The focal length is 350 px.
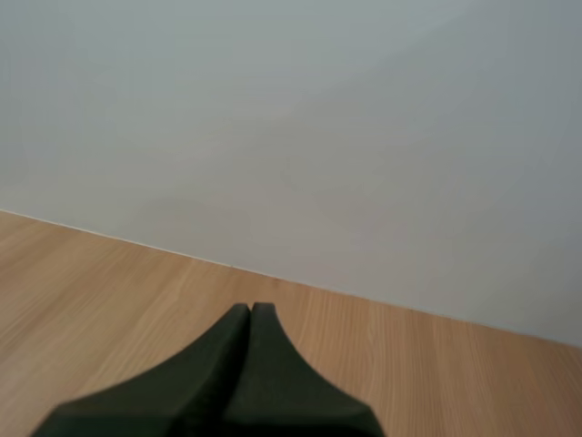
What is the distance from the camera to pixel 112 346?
383mm

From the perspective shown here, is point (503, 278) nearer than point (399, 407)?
No

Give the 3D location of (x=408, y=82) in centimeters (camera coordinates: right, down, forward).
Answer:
(11.3, -13.7, 34.4)

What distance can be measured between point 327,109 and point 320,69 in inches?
1.60

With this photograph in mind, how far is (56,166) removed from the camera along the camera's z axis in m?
0.51

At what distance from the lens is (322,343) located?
0.42 m

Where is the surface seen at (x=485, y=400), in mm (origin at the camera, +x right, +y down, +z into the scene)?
(205, 191, 373)

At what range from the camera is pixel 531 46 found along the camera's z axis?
308 mm

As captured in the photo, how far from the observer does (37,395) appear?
12.97 inches

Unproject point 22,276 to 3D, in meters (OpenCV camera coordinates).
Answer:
(-0.356, 0.071, 0.459)

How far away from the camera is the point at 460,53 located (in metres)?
0.32

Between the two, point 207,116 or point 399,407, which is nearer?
point 399,407

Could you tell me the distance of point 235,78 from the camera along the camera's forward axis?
0.38 m

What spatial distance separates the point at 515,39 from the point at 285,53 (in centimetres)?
20.9

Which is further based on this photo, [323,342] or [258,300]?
[258,300]

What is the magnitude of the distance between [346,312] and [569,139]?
1.009 ft

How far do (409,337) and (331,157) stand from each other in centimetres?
24.2

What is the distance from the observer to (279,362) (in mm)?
77

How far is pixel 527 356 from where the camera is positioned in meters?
0.43

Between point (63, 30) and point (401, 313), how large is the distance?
1.762 ft

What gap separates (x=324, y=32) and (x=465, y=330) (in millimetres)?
398

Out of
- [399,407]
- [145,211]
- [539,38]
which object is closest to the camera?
[539,38]

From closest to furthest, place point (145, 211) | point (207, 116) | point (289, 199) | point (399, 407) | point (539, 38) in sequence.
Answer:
point (539, 38) < point (399, 407) < point (207, 116) < point (289, 199) < point (145, 211)
